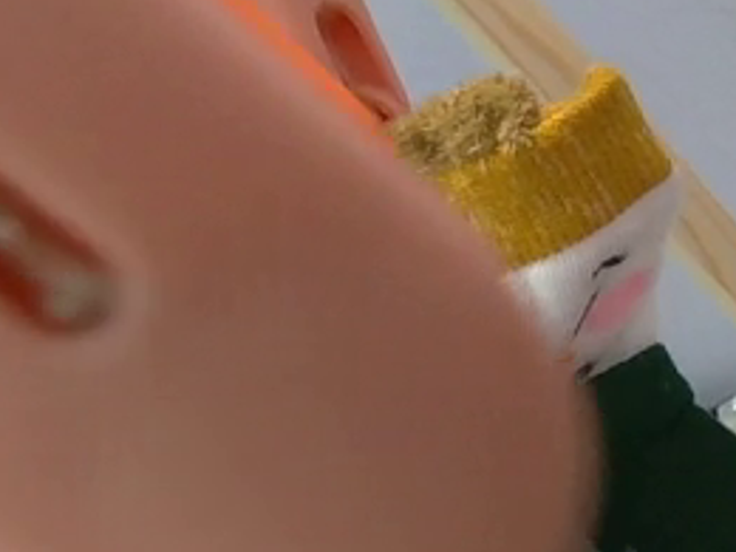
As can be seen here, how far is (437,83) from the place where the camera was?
0.58 m

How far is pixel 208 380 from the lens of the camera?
1.68 inches

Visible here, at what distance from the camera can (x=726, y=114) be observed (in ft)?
1.87

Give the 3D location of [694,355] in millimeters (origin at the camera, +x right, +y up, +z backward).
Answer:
(196, -47, -647)

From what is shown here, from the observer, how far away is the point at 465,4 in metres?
0.35

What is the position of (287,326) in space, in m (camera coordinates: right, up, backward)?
(-0.003, -0.002, -0.043)

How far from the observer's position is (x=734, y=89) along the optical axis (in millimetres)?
562

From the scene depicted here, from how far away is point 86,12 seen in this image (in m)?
0.04

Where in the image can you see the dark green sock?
(692, 502)

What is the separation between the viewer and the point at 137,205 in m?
0.04

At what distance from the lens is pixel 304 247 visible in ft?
0.14
